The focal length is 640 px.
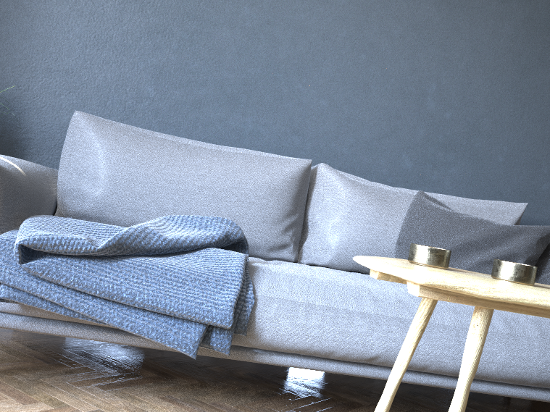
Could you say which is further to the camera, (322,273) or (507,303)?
(322,273)

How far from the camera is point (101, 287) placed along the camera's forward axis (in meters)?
1.52

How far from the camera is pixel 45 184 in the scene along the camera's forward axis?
2095mm

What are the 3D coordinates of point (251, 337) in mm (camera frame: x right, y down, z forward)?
(-59, 334, 1629)

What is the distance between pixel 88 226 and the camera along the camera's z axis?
1.77 metres

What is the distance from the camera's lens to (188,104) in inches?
100.0

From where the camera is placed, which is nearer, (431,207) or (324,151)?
(431,207)

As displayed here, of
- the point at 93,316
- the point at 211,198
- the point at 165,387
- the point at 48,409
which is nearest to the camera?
the point at 93,316

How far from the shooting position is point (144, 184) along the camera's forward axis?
213cm

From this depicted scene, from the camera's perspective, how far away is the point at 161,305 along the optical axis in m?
1.53

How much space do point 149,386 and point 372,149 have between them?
1.33 meters

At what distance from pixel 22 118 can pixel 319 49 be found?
3.91ft

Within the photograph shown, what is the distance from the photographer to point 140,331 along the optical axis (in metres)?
1.51

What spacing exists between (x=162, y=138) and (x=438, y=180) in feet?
3.95

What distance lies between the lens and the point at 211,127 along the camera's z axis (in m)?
2.56

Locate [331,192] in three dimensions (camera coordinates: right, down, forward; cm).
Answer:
(20, -5, 232)

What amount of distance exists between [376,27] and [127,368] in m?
1.66

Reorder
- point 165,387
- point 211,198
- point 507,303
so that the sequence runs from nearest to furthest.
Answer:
point 507,303 → point 165,387 → point 211,198

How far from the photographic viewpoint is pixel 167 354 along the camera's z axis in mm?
2345

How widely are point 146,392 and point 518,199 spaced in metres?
1.81

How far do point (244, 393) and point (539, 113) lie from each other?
5.86 ft

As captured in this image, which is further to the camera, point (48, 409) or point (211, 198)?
point (211, 198)

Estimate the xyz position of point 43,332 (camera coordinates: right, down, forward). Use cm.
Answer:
(-56, 31, 156)
